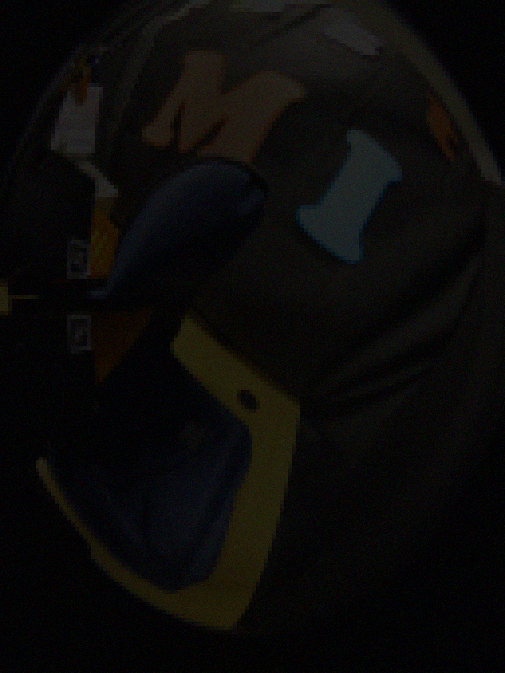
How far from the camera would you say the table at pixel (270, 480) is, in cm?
37.9

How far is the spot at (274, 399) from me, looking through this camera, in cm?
56.1

